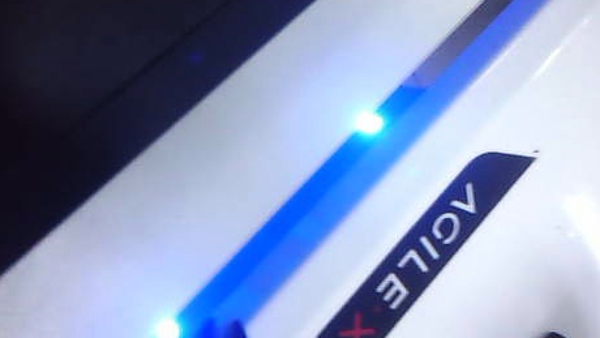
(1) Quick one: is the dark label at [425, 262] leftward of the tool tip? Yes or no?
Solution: no
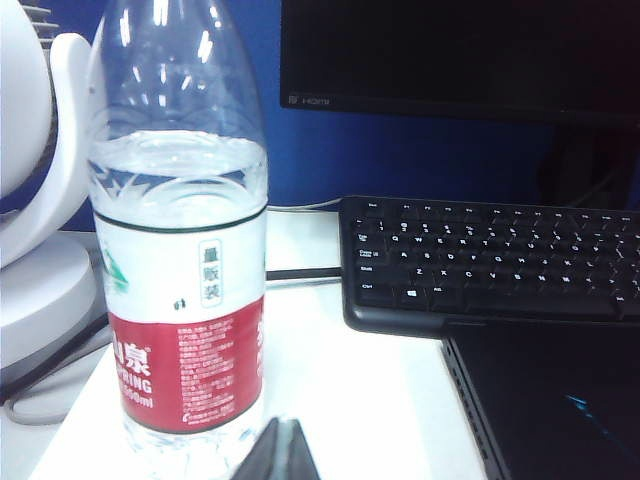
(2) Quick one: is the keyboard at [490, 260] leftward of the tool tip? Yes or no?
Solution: no
